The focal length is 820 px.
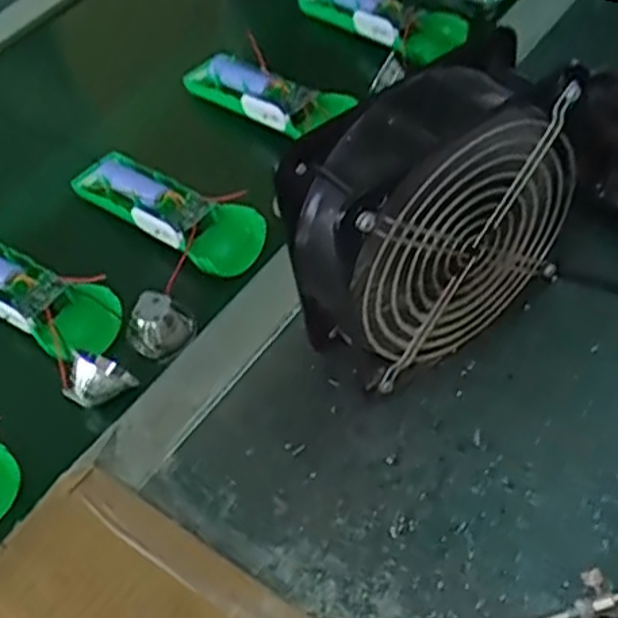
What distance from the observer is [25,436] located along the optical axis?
0.68m

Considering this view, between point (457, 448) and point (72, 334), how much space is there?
0.23 meters

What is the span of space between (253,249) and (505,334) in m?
0.15

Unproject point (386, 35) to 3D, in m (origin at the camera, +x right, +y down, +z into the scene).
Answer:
(0.048, -0.171, 0.520)

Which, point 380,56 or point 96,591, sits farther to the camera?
point 380,56

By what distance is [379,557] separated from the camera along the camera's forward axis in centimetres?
38.3

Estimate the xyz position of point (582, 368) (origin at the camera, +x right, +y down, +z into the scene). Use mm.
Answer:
(141, 31, 421)

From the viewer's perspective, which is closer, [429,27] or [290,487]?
[290,487]

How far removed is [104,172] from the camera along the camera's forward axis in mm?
517

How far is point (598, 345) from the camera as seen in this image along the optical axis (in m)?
0.42

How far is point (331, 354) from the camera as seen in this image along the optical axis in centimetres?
44.0

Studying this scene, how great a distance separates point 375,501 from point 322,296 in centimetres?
10.4

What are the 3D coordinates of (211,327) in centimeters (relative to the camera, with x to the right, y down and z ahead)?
(-5.4, 1.1, 45.6)

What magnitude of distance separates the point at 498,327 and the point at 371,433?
89 millimetres

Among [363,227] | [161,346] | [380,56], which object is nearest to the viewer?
[363,227]

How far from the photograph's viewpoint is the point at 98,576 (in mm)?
384

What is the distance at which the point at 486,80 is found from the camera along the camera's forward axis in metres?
0.34

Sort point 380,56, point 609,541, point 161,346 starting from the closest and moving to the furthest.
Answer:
point 609,541, point 161,346, point 380,56

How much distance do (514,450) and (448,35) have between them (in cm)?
25.1

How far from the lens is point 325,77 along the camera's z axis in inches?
23.24

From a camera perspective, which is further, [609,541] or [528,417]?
[528,417]

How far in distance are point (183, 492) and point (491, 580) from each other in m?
0.16

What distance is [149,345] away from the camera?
1.531 feet
